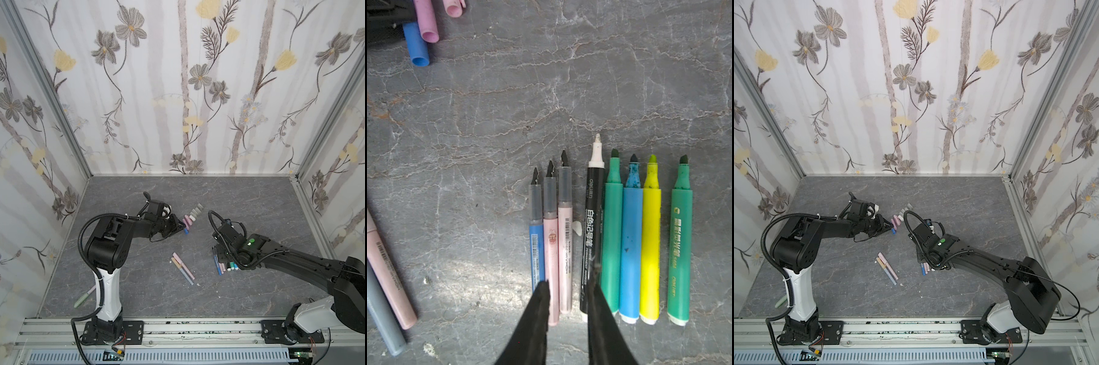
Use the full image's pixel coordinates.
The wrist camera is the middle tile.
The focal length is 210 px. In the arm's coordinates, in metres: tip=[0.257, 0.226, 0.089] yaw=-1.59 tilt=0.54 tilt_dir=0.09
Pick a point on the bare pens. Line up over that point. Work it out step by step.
Bare pens: pixel (630, 253)
Where the gripper would land: (569, 249)
Error right in the image ≈ 0.046 m
Error up in the image ≈ -0.001 m
Image right, in the arm's axes = (cos(yaw), sin(yaw)) = (cos(-1.59), sin(-1.59)) = (-0.019, -1.000)
Image up, in the arm's axes = (-sin(yaw), cos(yaw)) = (1.000, -0.019)
Move = error right · image right + error up · image up = 0.046 · (-0.019, -1.000) + (-0.001) · (1.000, -0.019) = (-0.002, -0.046) m
Target = tip + move = (0.257, 0.226) + (-0.002, -0.046) = (0.255, 0.180) m
Distance to move = √((-0.002)² + (-0.046)²) = 0.046 m
Lined up already (within 0.02 m)? 0.046 ≥ 0.02, so no
